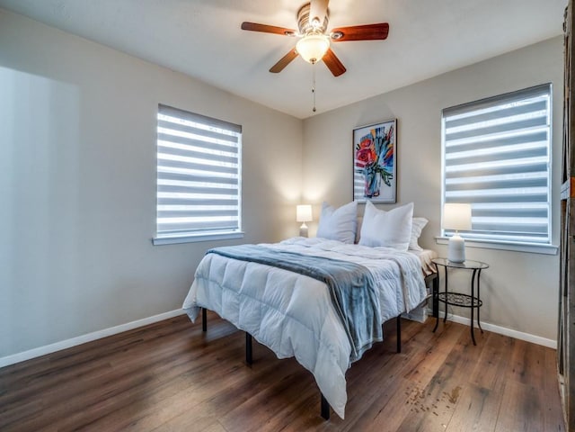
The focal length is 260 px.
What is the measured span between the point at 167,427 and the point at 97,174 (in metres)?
2.09

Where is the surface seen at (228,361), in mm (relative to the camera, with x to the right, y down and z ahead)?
(-456, 1126, 2033)

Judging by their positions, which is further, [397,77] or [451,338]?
[397,77]

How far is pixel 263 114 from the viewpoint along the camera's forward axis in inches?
147

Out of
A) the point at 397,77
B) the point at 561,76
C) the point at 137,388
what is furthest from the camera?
the point at 397,77

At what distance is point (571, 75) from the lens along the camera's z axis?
1008mm

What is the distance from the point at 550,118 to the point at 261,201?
10.1 ft

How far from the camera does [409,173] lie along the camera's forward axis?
3119 mm

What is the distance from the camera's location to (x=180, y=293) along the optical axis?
295 cm

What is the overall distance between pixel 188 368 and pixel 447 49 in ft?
11.4

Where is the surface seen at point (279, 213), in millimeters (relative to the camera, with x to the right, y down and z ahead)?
(-116, -34, 3980)

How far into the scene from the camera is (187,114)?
294cm

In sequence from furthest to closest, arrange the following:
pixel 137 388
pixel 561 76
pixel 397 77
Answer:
pixel 397 77 > pixel 561 76 > pixel 137 388

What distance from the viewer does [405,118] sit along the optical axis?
3.13 meters

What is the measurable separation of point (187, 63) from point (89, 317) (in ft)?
8.49

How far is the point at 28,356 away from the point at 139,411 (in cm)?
127

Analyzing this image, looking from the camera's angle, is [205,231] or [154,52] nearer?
[154,52]

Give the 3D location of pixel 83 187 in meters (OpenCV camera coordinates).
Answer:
(-1.79, -0.25, 2.30)

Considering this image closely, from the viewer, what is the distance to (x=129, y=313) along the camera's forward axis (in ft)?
8.45

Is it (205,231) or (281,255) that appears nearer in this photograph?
(281,255)

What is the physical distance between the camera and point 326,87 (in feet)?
10.4

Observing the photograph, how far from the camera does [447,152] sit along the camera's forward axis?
2.83 m

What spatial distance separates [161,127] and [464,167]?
10.5ft
